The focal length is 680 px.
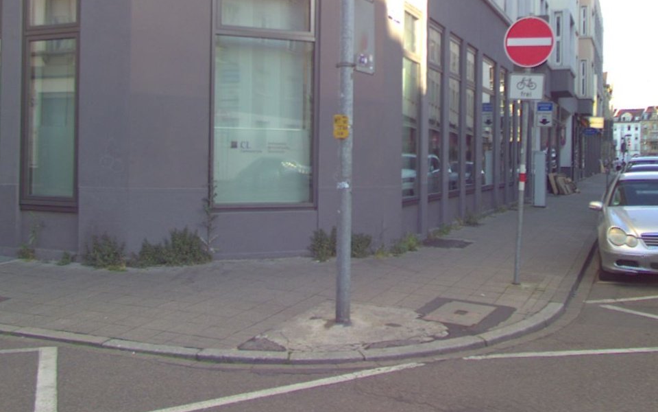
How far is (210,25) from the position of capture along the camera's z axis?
29.1ft

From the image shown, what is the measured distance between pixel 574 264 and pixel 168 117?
6.13m

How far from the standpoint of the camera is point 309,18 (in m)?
9.80

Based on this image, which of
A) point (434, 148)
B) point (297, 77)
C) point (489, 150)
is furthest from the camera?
point (489, 150)

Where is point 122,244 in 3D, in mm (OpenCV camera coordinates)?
(-2595, 457, 8715)

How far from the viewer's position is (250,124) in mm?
9493

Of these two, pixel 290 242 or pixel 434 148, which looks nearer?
pixel 290 242

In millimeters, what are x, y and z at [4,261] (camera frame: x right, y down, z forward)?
(-4302, 704, 9253)

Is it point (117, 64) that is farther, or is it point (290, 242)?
point (290, 242)

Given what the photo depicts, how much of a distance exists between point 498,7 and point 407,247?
9134 mm

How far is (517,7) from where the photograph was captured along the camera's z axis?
19.9 metres

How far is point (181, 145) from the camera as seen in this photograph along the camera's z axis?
880cm

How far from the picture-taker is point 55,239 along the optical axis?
9290 mm

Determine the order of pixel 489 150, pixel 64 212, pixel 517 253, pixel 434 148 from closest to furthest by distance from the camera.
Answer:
pixel 64 212 < pixel 517 253 < pixel 434 148 < pixel 489 150

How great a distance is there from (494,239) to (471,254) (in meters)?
2.11

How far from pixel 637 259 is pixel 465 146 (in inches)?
251

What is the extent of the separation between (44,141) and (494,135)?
11.5m

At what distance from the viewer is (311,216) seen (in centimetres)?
952

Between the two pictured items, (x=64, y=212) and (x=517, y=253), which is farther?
(x=517, y=253)

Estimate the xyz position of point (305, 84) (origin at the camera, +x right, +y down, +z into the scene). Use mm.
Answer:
(-346, -1721, 9865)

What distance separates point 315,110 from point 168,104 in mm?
2023

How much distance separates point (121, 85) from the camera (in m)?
8.57

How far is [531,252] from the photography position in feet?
36.1
